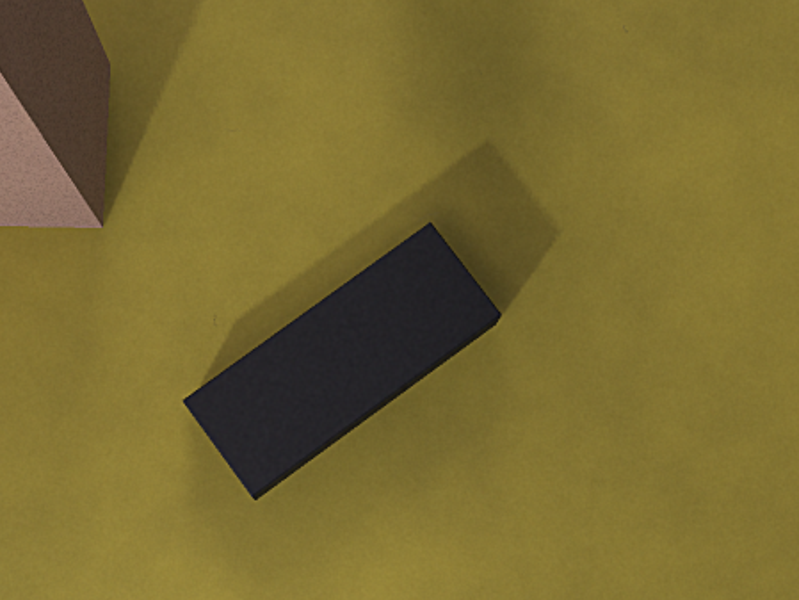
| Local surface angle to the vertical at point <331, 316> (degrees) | 90 |
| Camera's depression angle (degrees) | 77 |
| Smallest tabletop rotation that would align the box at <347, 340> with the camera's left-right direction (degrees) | 37 |
